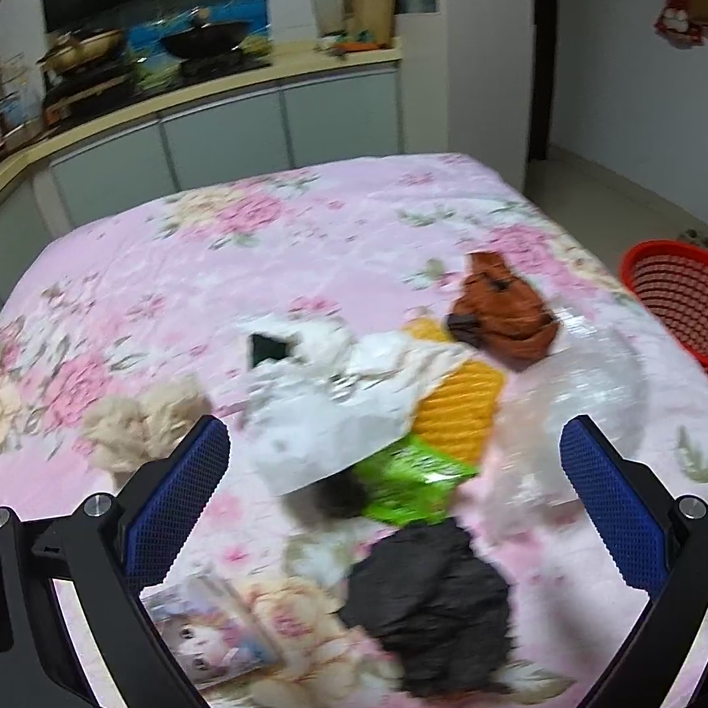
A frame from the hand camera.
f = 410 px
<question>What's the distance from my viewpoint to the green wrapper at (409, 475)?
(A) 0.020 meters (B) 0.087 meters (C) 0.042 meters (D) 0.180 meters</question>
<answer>D</answer>
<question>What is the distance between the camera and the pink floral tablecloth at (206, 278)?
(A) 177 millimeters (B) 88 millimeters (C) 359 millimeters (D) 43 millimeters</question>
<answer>C</answer>
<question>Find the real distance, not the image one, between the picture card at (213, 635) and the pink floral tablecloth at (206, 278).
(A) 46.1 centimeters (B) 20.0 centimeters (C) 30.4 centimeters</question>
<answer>C</answer>
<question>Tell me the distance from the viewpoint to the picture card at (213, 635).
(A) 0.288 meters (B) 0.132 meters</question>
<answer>B</answer>
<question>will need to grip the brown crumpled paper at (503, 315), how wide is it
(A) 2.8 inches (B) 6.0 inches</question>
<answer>A</answer>
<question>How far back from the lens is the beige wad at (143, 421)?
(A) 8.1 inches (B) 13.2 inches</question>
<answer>A</answer>
